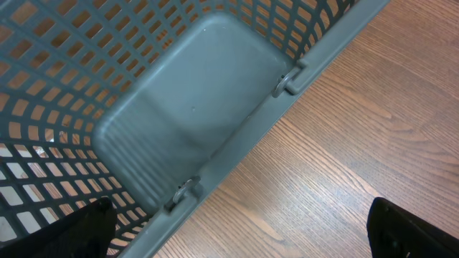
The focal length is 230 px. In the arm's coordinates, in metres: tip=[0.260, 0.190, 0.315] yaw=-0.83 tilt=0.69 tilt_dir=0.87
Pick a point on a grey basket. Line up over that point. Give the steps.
Grey basket: pixel (150, 85)
Spot straight below the gripper: (249, 191)
Error right in the image ≈ -0.186 m
Error up in the image ≈ 0.196 m
Image right, in the arm's axes = (cos(yaw), sin(yaw)) = (cos(-0.83), sin(-0.83)) = (0.675, -0.738)
Image up, in the arm's axes = (-sin(yaw), cos(yaw)) = (0.738, 0.675)
Move = error right · image right + error up · image up = -0.186 · (0.675, -0.738) + 0.196 · (0.738, 0.675) = (0.019, 0.270) m
Goal = tip + move = (0.260, 0.190) + (0.019, 0.270) = (0.279, 0.460) m
Length of the move = √(0.019² + 0.270²) = 0.271 m
Already lined up (within 0.02 m)? 0.271 ≥ 0.02, so no
